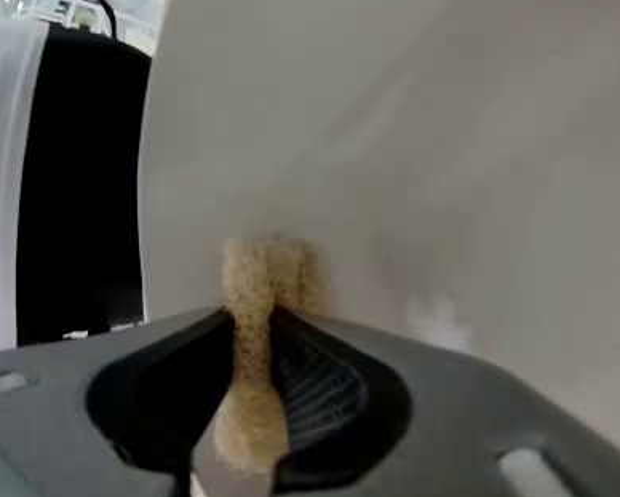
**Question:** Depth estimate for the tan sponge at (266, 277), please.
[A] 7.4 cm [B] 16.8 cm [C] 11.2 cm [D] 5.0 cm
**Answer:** [C]

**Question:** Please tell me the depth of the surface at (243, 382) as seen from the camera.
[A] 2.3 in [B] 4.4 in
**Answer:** [B]

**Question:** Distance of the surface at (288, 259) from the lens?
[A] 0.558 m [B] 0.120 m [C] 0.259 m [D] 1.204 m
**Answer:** [B]

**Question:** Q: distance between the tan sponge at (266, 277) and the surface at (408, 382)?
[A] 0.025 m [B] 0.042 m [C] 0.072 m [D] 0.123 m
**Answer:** [C]

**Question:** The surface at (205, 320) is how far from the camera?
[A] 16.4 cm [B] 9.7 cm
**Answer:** [B]

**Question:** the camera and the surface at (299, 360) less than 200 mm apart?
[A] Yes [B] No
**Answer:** [A]

